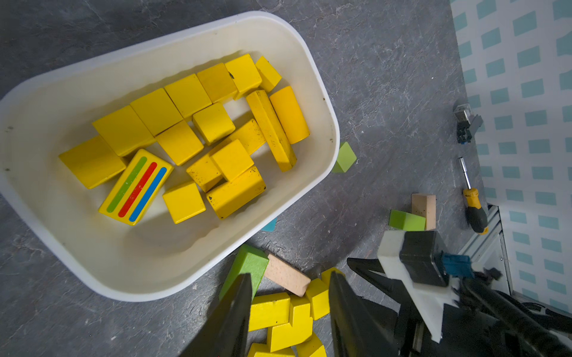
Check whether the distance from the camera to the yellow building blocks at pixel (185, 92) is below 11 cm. No
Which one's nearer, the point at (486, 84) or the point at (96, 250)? The point at (96, 250)
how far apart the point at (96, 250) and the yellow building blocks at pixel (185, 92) 13.8 cm
